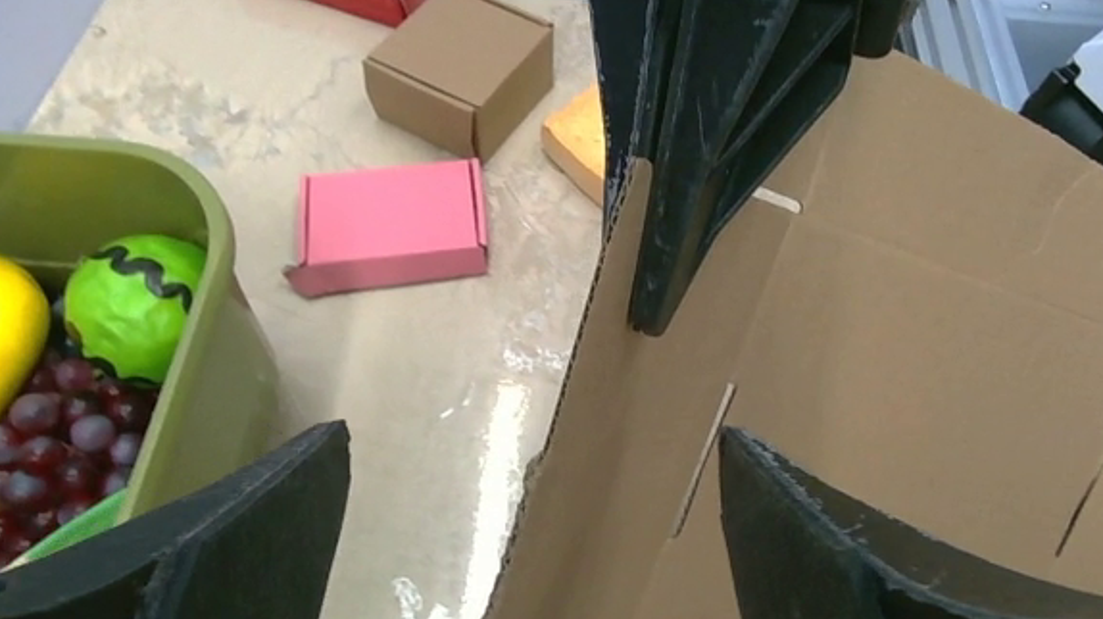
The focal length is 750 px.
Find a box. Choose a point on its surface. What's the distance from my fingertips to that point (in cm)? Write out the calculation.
Where the fingertips would meet: pixel (530, 441), depth ≈ 14.8 cm
Box: pixel (464, 72), depth ≈ 55.6 cm
Forward = object depth - fingertip depth = 55.6 - 14.8 = 40.8 cm
Right of the fingertips ≈ -7.2 cm
Down from the fingertips ≈ -20.7 cm
Straight-line distance = √(forward² + right² + down²) = √(40.8² + (-7.2)² + (-20.7)²) = 46.3 cm
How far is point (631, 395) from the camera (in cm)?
20.2
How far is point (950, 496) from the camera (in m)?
0.315
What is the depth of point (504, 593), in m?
0.162
